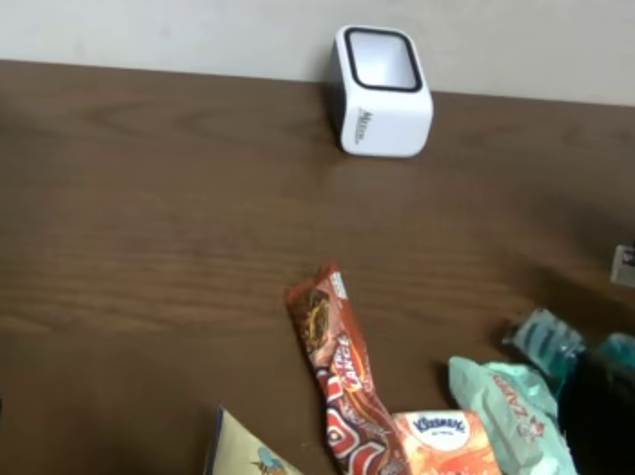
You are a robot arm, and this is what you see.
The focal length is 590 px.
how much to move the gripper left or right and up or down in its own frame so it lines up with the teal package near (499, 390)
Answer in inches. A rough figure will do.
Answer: right by 5 inches / down by 7 inches
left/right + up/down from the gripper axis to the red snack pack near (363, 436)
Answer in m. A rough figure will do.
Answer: right by 0.05 metres / down by 0.19 metres
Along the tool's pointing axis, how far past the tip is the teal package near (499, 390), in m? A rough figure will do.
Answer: 0.18 metres
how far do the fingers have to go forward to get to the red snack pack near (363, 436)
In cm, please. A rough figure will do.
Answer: 15 centimetres
